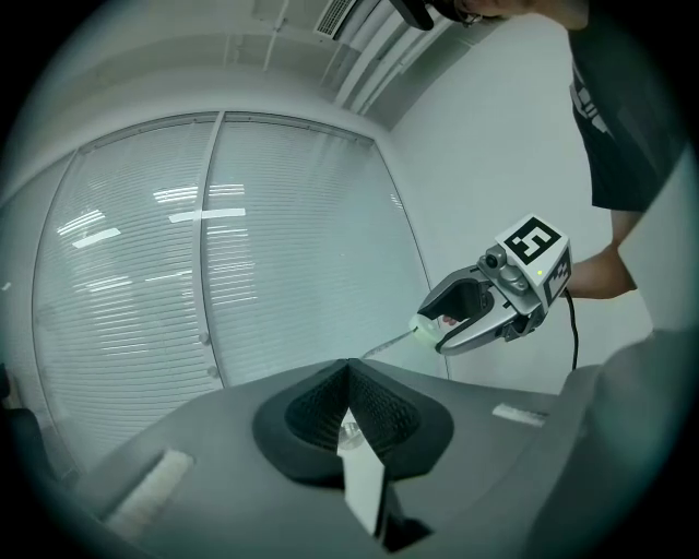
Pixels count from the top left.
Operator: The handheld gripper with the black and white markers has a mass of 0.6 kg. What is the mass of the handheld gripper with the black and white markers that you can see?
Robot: 0.6 kg
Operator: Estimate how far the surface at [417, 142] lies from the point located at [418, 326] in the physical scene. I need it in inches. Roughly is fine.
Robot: 62
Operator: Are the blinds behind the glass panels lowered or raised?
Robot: The blinds are lowered, covering the glass panels.
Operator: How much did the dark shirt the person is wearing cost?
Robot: I can't tell from the photo.
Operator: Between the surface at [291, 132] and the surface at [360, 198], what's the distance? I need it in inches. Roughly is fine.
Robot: 24
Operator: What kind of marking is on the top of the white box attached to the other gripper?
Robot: It has a black and white square marker pattern, like a fiducial tag.
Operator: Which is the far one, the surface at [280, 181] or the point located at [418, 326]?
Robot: surface at [280, 181]
